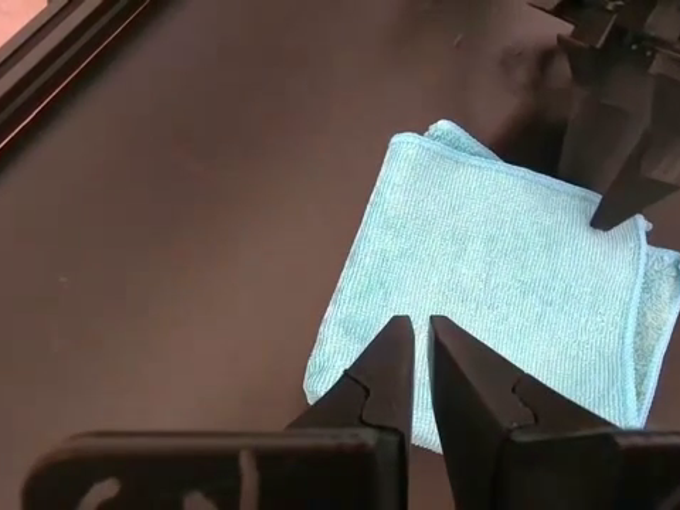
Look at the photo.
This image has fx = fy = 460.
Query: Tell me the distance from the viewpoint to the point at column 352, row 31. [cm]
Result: The depth is 26.9cm.
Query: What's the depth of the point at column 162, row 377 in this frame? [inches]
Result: It's 8.7in away.
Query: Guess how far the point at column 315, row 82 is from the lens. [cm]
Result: It's roughly 26.1cm from the lens.
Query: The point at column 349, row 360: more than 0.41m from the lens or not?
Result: no
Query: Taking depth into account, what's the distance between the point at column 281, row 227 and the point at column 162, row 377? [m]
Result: They're about 0.091m apart.
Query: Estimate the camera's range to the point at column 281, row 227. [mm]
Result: It's about 239mm away.
